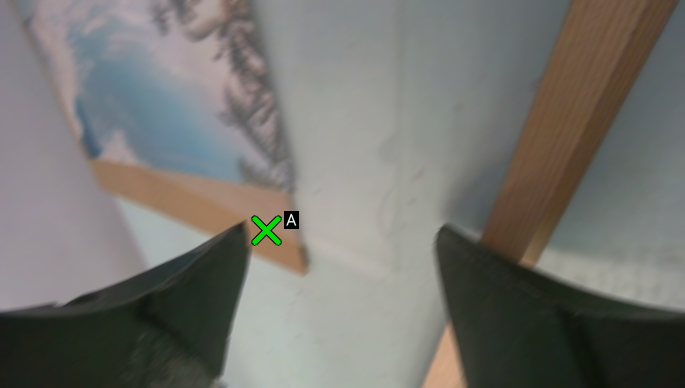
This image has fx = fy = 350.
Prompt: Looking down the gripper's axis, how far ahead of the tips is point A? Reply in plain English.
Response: Roughly 0.054m ahead of the tips.

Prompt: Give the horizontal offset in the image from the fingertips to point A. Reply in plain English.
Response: Approximately 0.054m to the left.

